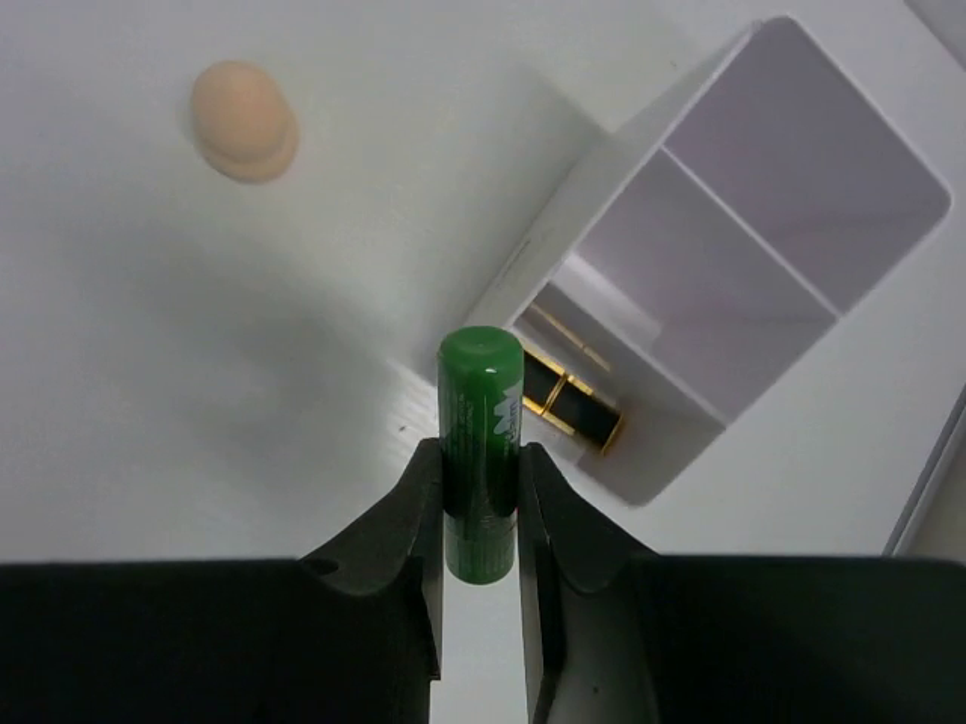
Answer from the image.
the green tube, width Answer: approx. 16 mm
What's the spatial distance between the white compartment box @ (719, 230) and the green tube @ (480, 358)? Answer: approx. 134 mm
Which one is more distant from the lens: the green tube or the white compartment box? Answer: the white compartment box
